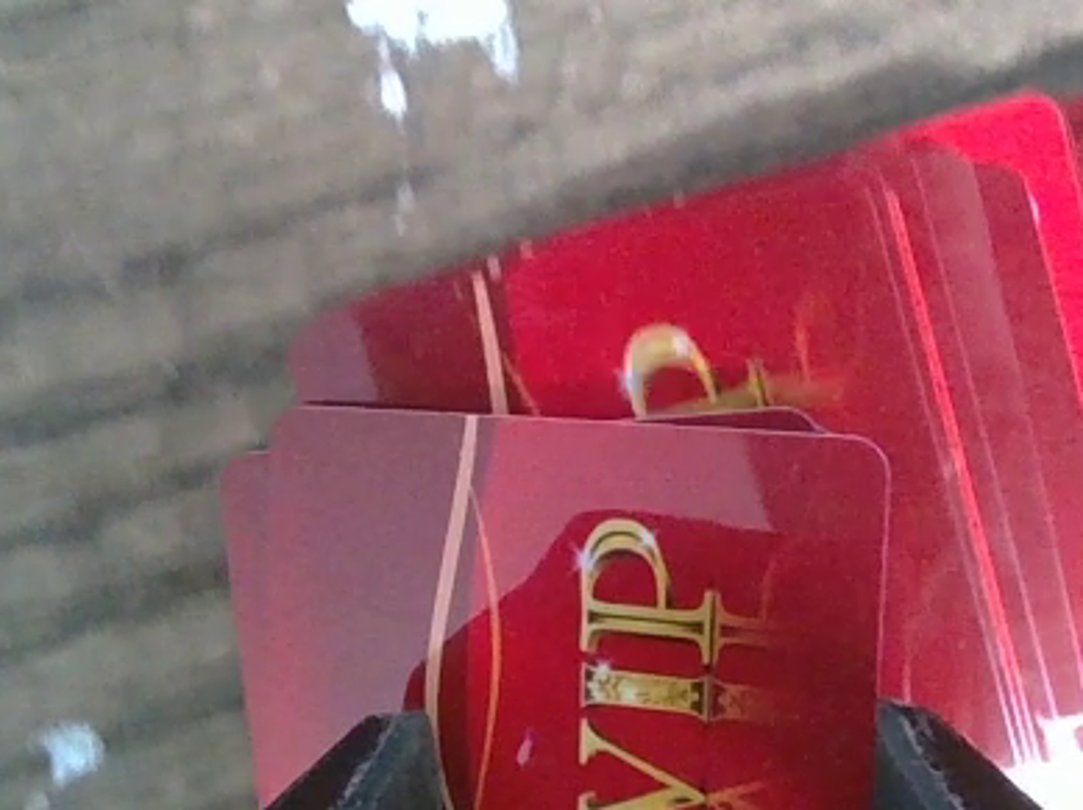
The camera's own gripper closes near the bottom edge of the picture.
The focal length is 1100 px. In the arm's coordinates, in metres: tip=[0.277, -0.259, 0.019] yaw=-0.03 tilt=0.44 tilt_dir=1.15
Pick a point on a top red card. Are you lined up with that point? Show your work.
Top red card: pixel (661, 675)
Where the gripper would land: (650, 777)
Error right in the picture: about 0.001 m
Error up in the picture: about 0.010 m
Picture right, in the arm's axes = (cos(yaw), sin(yaw)) = (cos(-0.03), sin(-0.03)) = (1.000, -0.030)
Picture up, in the arm's axes = (-sin(yaw), cos(yaw)) = (0.030, 1.000)
Move = error right * picture right + error up * picture up = 0.001 * (1.000, -0.030) + 0.010 * (0.030, 1.000) = (0.001, 0.010) m
Goal = tip + move = (0.277, -0.259) + (0.001, 0.010) = (0.278, -0.249) m
Distance to move = sqrt(0.001^2 + 0.010^2) = 0.010 m
Lined up (within 0.02 m)? 0.010 < 0.02, so yes
